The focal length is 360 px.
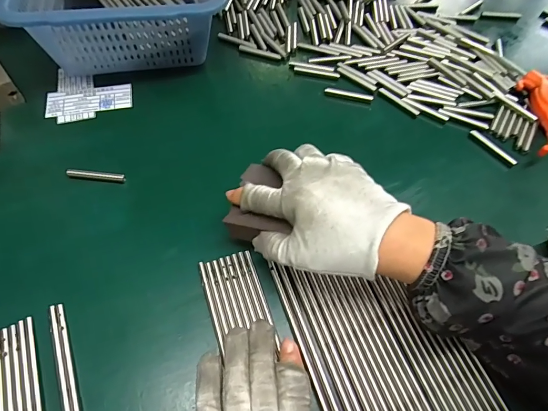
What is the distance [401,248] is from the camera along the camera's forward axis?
0.737 ft

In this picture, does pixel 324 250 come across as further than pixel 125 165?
No

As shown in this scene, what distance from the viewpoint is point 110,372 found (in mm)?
377

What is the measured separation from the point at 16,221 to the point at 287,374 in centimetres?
30.7

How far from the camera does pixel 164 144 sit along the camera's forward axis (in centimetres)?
45.2

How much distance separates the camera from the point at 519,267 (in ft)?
0.689

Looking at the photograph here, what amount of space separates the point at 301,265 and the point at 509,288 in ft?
0.418

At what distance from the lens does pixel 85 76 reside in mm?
444

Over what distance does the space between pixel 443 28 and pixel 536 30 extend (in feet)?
0.540

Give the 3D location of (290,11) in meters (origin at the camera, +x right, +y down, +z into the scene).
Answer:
(0.025, -0.289, 0.530)

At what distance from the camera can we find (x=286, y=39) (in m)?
0.490

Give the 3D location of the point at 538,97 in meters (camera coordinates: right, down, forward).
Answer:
(0.310, -0.126, 0.413)

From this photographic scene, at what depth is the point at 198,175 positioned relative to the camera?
0.463 meters

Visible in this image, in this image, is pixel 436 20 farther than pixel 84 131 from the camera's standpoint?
Yes

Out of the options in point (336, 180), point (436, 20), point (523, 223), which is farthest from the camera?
point (436, 20)

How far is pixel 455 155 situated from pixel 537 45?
0.329 metres

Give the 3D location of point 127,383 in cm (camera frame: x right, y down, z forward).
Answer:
(-15.6, 19.0, 37.9)

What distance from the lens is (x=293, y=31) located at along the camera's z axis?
1.635 ft

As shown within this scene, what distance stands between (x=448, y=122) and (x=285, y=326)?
30.7cm

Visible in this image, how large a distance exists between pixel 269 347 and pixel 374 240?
0.114m

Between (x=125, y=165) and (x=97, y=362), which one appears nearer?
(x=97, y=362)

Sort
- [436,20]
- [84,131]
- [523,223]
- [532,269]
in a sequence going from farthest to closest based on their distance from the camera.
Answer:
1. [436,20]
2. [84,131]
3. [523,223]
4. [532,269]

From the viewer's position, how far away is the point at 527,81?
434mm
